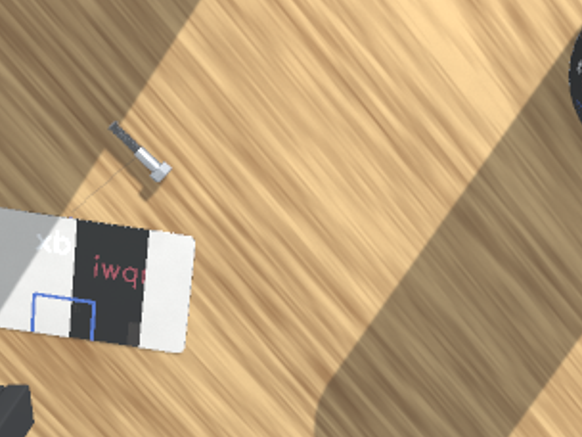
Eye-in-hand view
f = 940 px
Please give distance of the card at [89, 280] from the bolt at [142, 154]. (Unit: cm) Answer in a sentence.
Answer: The Euclidean distance from the card at [89, 280] to the bolt at [142, 154] measures 6.4 cm.
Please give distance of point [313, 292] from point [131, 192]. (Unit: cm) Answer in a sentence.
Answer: The Euclidean distance from point [313, 292] to point [131, 192] measures 8.6 cm.
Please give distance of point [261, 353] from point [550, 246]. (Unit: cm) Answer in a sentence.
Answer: The Euclidean distance from point [261, 353] to point [550, 246] measures 13.2 cm.
